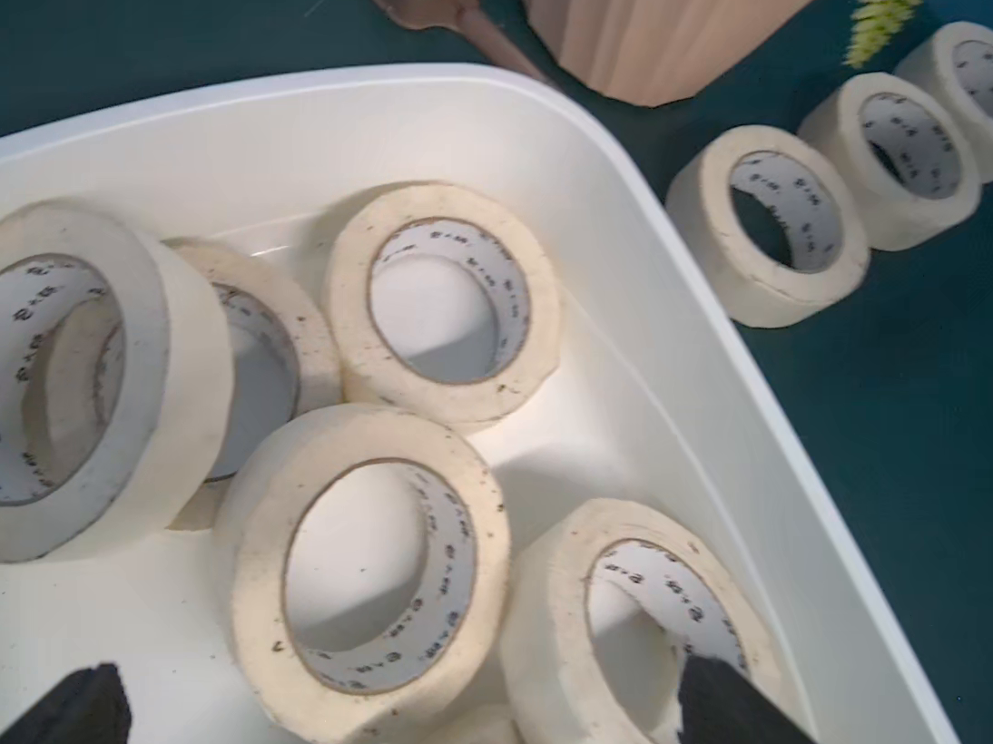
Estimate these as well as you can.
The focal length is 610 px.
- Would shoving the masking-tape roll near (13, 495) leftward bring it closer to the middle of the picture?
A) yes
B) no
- B
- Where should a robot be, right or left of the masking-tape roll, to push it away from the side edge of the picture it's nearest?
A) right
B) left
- B
